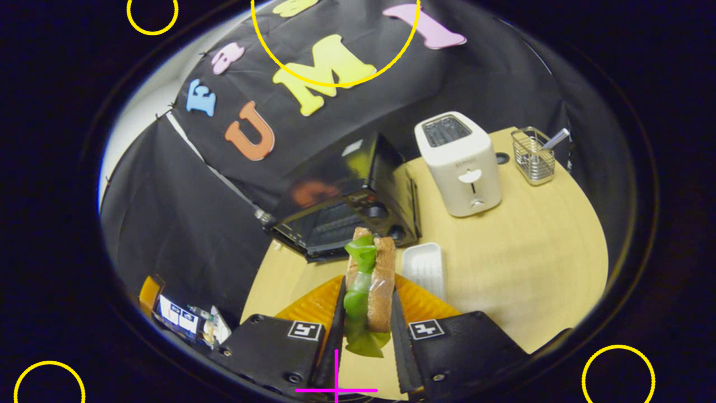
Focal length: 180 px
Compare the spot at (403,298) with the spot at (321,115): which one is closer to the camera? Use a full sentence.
Between the spot at (403,298) and the spot at (321,115), the lens is nearest to the spot at (403,298).
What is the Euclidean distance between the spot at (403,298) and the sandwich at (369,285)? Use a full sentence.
The actual distance between the spot at (403,298) and the sandwich at (369,285) is close to 2.4 cm.
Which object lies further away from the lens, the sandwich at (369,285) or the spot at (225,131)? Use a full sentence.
In this photo, of the sandwich at (369,285) and the spot at (225,131), the more distant one is the spot at (225,131).
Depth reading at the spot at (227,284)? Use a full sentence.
Relative to the camera, the spot at (227,284) sits at a depth of 83.9 cm.
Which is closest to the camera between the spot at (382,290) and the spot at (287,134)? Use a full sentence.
Between the spot at (382,290) and the spot at (287,134), the one that comes first in depth is the spot at (382,290).
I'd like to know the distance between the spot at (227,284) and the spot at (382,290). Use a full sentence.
The direct distance between the spot at (227,284) and the spot at (382,290) works out to 131.1 cm.
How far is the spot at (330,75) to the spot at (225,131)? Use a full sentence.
From the spot at (330,75) to the spot at (225,131) it is 70.6 cm.
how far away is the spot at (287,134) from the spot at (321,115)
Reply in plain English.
Straight-line distance, the spot at (321,115) to the spot at (287,134): 20.4 cm.
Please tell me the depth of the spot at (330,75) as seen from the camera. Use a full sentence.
The spot at (330,75) is at a depth of 48.3 cm.
